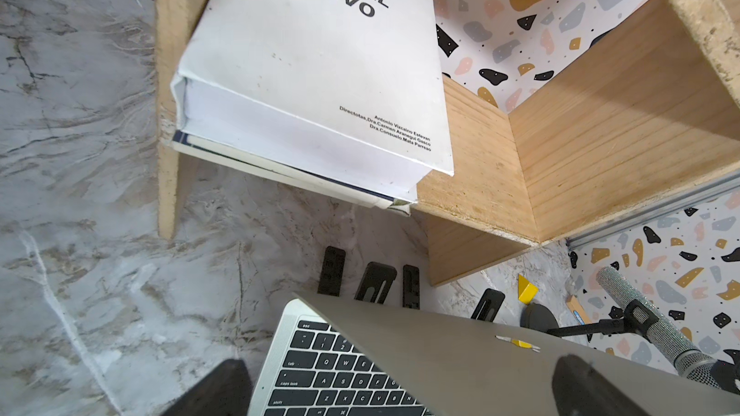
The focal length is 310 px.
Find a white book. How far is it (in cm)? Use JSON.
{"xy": [306, 81], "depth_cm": 16.7}
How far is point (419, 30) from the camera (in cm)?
25.7
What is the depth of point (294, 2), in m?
0.19
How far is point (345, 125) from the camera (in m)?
0.17
